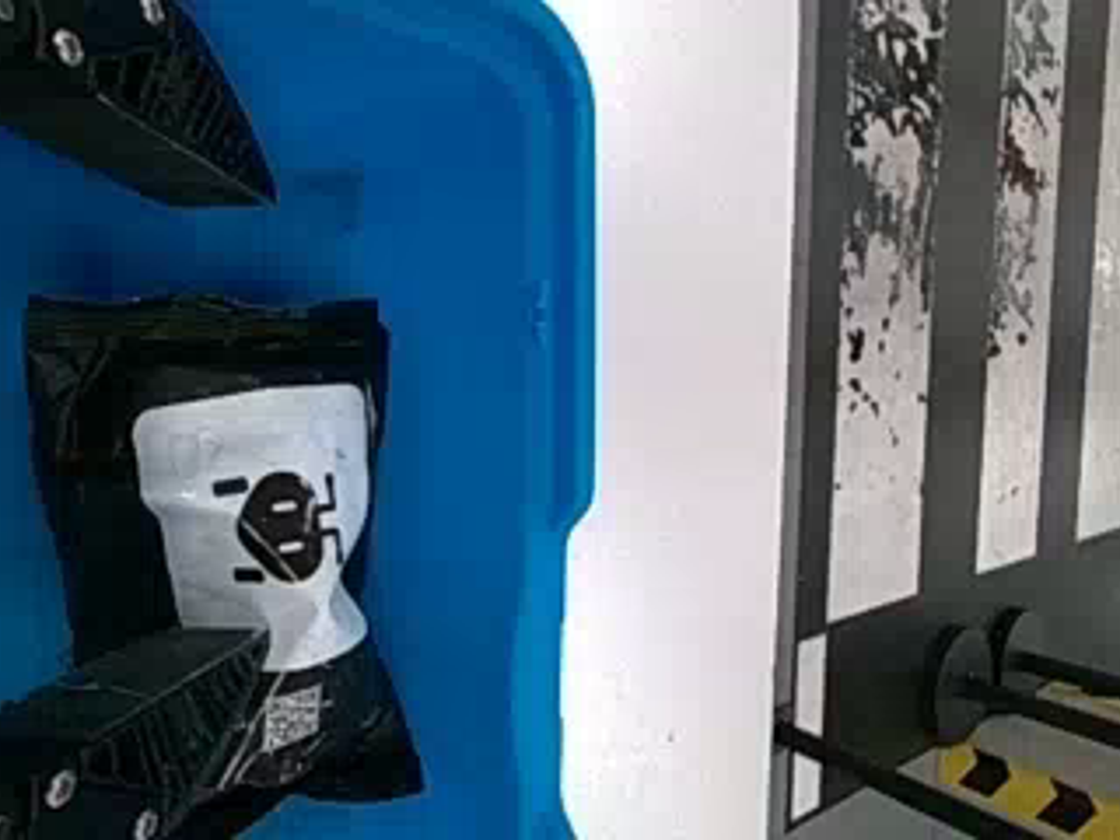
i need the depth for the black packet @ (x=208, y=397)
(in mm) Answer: 174 mm.
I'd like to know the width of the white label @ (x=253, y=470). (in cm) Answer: 4.8 cm.
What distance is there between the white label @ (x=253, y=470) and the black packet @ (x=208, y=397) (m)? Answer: 0.020 m.
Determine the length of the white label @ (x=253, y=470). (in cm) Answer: 6.9 cm.
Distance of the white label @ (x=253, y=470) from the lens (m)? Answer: 0.179 m.
